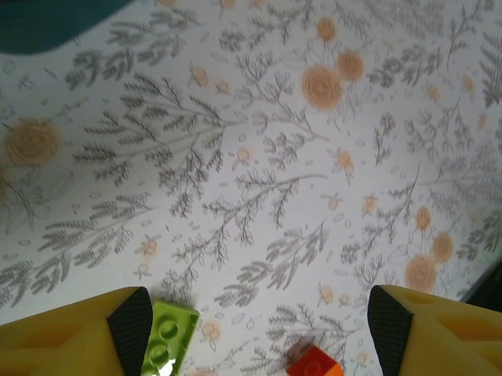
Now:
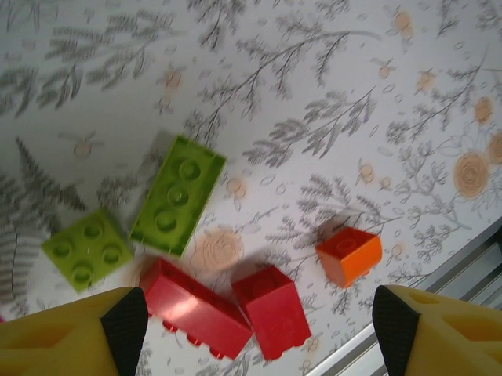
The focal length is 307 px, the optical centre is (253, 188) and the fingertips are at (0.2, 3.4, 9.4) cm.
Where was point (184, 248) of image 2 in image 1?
out of view
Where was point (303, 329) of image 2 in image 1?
out of view
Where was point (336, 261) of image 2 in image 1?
out of view
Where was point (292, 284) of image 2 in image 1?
out of view
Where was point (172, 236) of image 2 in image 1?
out of view
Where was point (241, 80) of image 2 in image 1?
[209, 236]
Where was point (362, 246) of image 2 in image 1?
[326, 373]
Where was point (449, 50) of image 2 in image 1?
[386, 174]
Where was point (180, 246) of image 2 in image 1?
out of view
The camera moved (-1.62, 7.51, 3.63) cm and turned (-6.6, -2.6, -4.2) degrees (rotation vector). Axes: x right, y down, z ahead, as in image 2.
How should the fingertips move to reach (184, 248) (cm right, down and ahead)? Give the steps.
Match in image 1: out of view, so can't triangulate
Depth ≈ 17.2 cm
Right of the camera = (x - centre x) × depth / focal length = (184 - 253) × 17.2 / 307 = -3.9 cm
Down from the camera = (y - centre y) × depth / focal length = (248 - 188) × 17.2 / 307 = 3.4 cm
From the fingertips = (right, down, depth) - fingertips = (-3.9, 3.4, 17.2) - (0.2, 3.4, 9.4) = (-4.1, 0.0, 7.8) cm
Between the fingers? no
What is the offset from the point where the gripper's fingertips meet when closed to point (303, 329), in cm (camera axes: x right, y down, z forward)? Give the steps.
Match in image 1: out of view, so can't triangulate
Depth ≈ 18.0 cm
Right of the camera = (x - centre x) × depth / focal length = (303 - 253) × 18.0 / 307 = 2.9 cm
Down from the camera = (y - centre y) × depth / focal length = (329 - 188) × 18.0 / 307 = 8.3 cm
From the fingertips = (right, down, depth) - fingertips = (2.9, 8.3, 18.0) - (0.2, 3.4, 9.4) = (2.7, 4.9, 8.6) cm
Between the fingers? no
